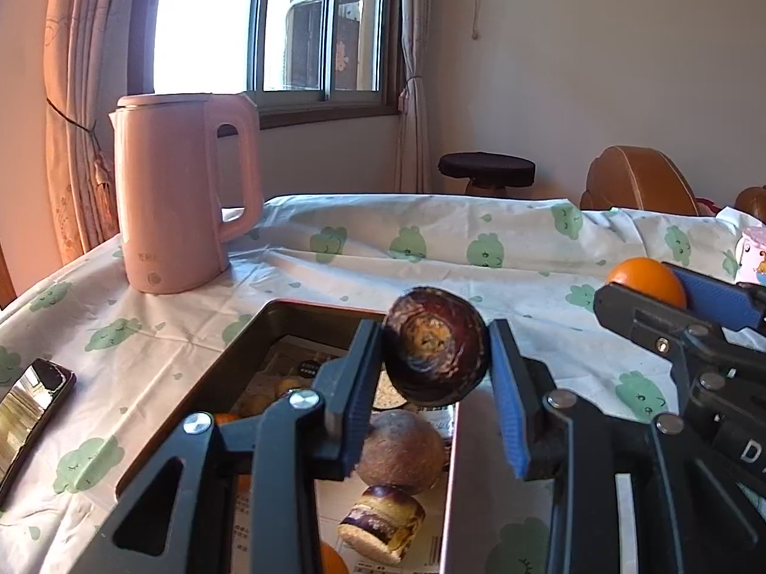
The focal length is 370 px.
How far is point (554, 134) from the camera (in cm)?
236.3
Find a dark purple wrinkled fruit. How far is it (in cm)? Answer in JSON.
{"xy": [436, 339], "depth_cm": 11.3}
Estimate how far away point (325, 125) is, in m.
1.672
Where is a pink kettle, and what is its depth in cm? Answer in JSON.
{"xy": [167, 137], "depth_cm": 28.7}
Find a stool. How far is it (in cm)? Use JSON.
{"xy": [492, 172], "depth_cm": 205.5}
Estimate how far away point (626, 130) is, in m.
2.180
